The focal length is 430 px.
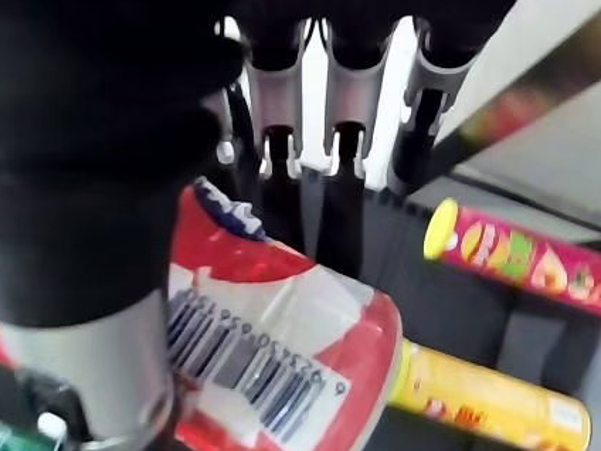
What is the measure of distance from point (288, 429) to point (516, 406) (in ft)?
1.43

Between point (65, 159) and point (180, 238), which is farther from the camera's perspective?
point (180, 238)

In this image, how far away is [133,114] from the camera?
0.05 m

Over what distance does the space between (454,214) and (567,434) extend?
243 mm

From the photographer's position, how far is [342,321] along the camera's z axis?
0.311 ft

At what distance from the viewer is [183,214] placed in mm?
104

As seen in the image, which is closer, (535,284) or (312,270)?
(312,270)

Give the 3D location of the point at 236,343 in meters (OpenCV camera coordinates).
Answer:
(-0.014, 0.026, 0.093)

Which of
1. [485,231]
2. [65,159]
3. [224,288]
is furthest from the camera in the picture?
[485,231]

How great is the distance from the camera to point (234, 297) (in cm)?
9.7

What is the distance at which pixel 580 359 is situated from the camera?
49.4cm

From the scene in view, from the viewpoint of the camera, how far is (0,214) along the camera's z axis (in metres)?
0.05

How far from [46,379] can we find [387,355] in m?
0.07

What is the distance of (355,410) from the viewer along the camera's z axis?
0.302ft

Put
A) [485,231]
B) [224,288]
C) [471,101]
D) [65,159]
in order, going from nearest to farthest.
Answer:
[65,159]
[224,288]
[471,101]
[485,231]

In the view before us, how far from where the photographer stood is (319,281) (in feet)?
0.33

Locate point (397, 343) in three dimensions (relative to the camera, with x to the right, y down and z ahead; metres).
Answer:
(0.022, 0.027, 0.099)

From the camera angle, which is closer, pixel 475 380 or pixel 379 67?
pixel 379 67

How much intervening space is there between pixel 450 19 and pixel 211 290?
0.07 metres

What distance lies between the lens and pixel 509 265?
0.49 meters

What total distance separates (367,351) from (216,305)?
0.04 meters

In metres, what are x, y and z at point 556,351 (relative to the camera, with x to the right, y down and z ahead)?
(0.302, 0.148, 0.529)

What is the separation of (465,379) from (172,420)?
41.9 cm
